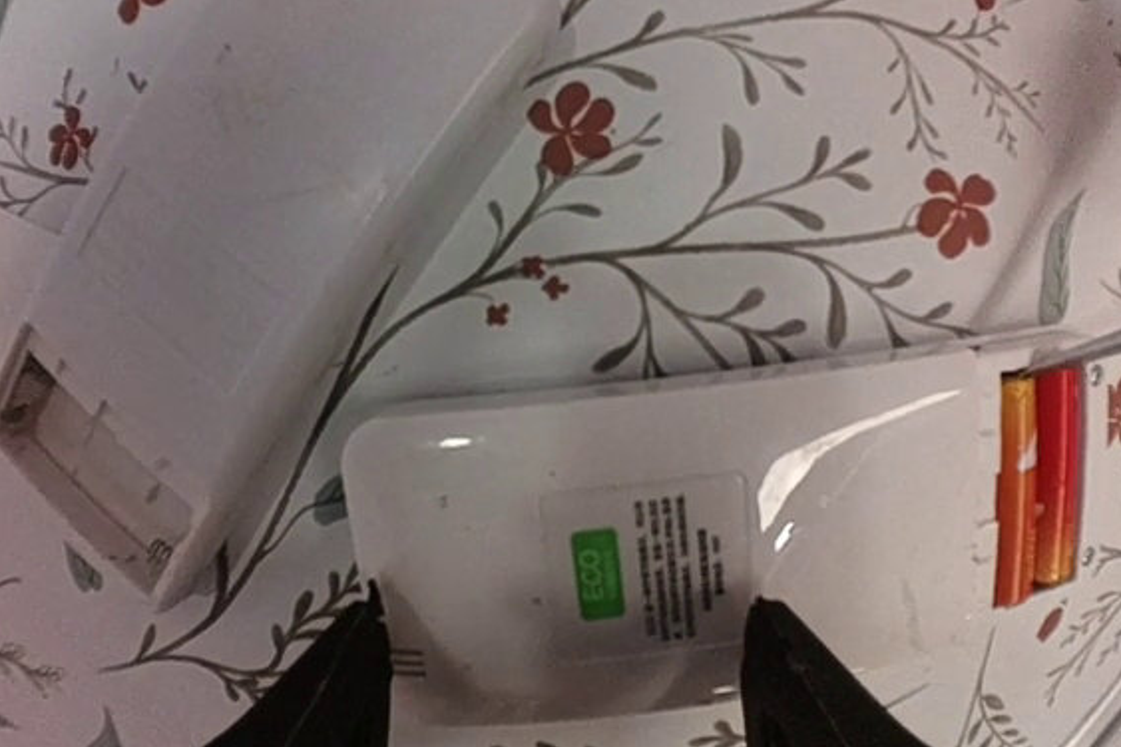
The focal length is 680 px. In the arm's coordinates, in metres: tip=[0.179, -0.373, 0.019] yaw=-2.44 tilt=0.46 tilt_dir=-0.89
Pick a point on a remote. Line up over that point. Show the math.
Remote: pixel (689, 552)
Spot straight below the gripper: (568, 634)
Error right in the image ≈ 0.017 m
Error up in the image ≈ 0.013 m
Image right, in the arm's axes = (cos(yaw), sin(yaw)) = (cos(-2.44), sin(-2.44)) = (-0.764, -0.645)
Image up, in the arm's axes = (-sin(yaw), cos(yaw)) = (0.645, -0.764)
Move = error right × image right + error up × image up = 0.017 × (-0.764, -0.645) + 0.013 × (0.645, -0.764) = (-0.005, -0.021) m
Target = tip + move = (0.179, -0.373) + (-0.005, -0.021) = (0.174, -0.394) m
Length of the move = √((-0.005)² + (-0.021)²) = 0.022 m
Lined up already (within 0.02 m)? 0.022 ≥ 0.02, so no
